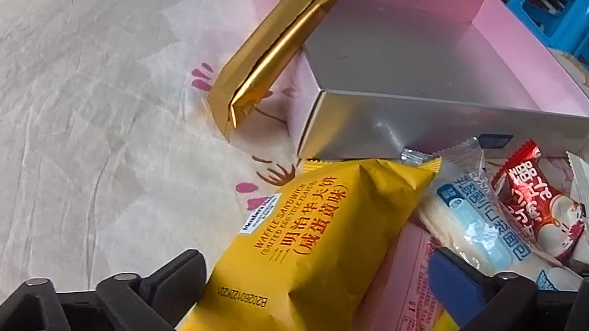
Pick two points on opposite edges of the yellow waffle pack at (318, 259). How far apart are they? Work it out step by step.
True size ≈ 5.2 cm
Edge pixels: (246, 222), (369, 286)
Apparent size = √((369 − 246)² + (286 − 222)²) = 139 px
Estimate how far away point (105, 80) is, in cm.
21.3
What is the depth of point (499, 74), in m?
0.353
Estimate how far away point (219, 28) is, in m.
0.276
